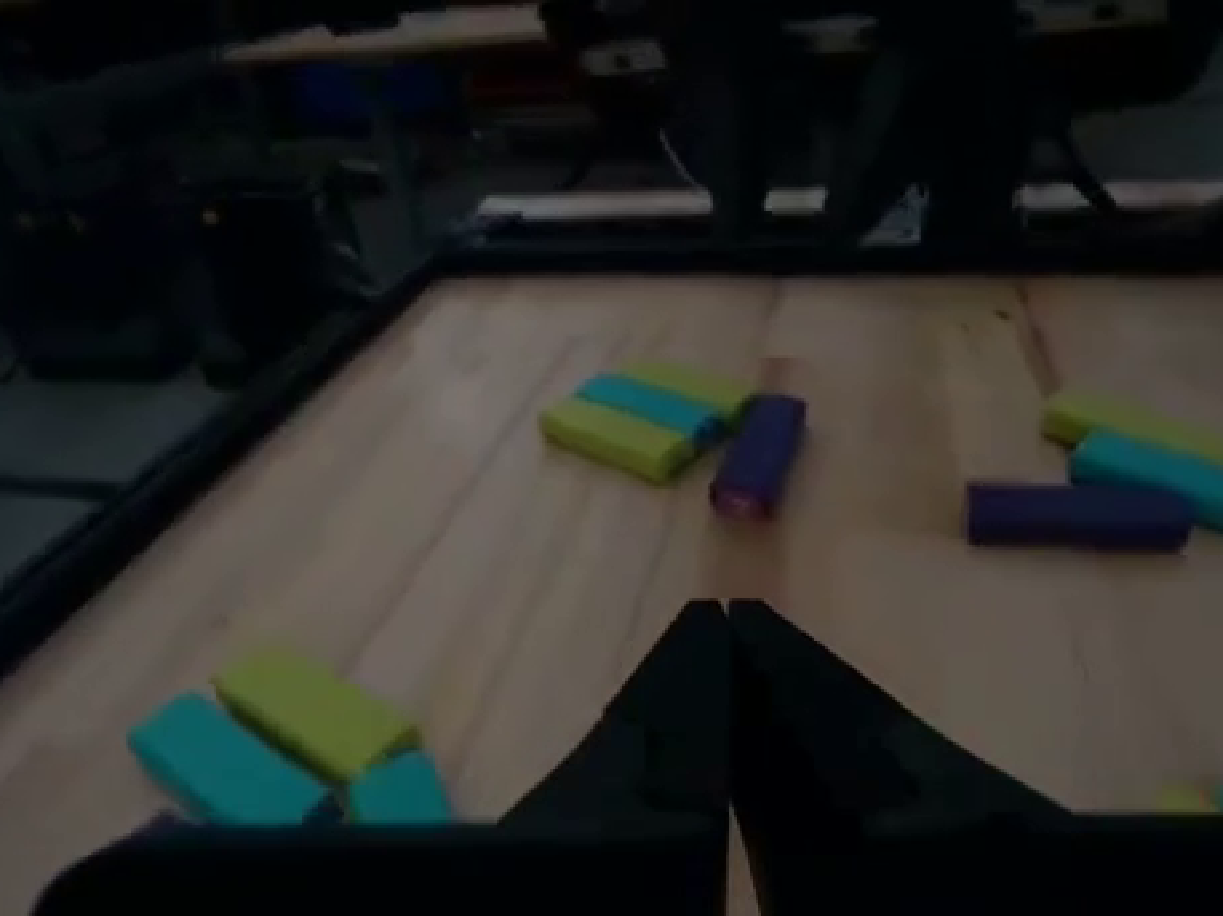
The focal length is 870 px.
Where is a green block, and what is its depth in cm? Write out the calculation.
Position in the image: (313, 717)
Opposite edges: (288, 752), (337, 679)
Apparent size = √((337 − 288)² + (752 − 679)²) = 88 px
Actual size ≈ 2.6 cm
Depth = focal length × actual size ÷ apparent size = 870 × 2.6 ÷ 88 = 25.7 cm
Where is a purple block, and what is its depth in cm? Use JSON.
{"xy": [746, 490], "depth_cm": 35.0}
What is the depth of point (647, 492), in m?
0.376
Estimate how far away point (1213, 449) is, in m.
0.342
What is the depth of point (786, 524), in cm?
34.9
